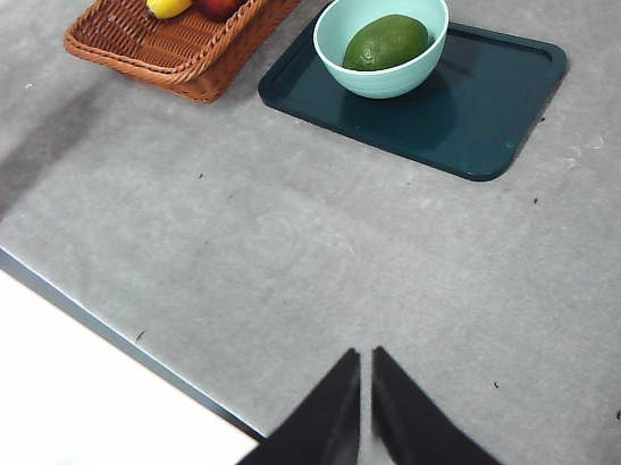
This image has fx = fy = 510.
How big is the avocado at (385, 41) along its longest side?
The length of the avocado at (385, 41) is about 0.076 m.
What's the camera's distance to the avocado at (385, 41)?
The distance from the camera to the avocado at (385, 41) is 0.445 m.
